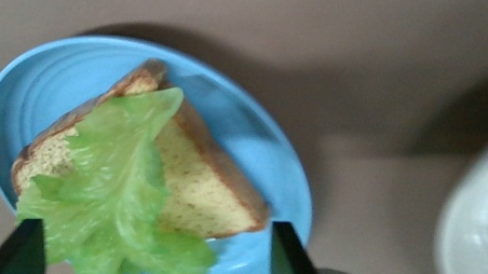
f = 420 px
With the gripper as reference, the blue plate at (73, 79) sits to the left.
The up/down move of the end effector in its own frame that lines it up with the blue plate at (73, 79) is five centimetres up.
